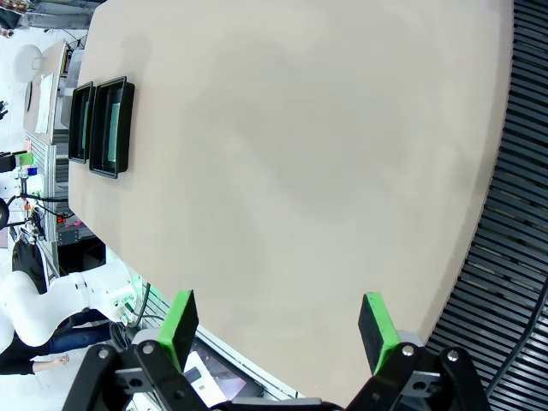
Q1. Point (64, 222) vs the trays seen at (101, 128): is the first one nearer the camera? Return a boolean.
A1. false

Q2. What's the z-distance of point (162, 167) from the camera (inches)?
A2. 18.3 in

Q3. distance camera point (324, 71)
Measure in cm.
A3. 29.1 cm

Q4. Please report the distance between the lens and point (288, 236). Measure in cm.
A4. 34.1 cm

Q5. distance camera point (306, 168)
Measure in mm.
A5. 318 mm

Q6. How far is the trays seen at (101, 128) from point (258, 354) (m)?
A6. 0.539 m

